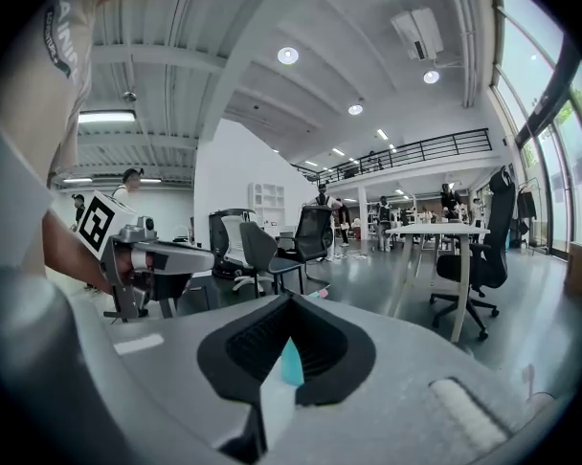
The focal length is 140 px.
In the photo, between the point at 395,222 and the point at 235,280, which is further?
the point at 395,222

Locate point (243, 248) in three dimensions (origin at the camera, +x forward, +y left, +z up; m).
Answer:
(1.254, 0.424, -0.143)

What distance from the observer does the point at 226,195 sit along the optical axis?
2.982m

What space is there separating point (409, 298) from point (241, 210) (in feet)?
7.863

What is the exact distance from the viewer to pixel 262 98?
4109 mm

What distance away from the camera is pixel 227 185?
9.726 ft

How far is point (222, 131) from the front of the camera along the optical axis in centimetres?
276.0

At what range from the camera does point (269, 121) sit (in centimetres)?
558.9

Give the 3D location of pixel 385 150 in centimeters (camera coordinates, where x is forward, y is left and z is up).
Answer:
(442.5, -359.1, 308.4)

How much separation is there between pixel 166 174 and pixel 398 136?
28.113 ft

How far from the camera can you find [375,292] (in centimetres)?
140.3

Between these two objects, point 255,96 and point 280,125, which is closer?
point 255,96

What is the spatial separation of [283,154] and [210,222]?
23.591 ft

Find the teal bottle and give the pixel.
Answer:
(292, 363)

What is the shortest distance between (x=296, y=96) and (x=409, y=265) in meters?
6.338

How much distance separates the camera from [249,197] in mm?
3368

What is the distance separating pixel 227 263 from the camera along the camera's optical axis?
1990mm

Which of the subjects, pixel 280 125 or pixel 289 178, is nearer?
pixel 289 178
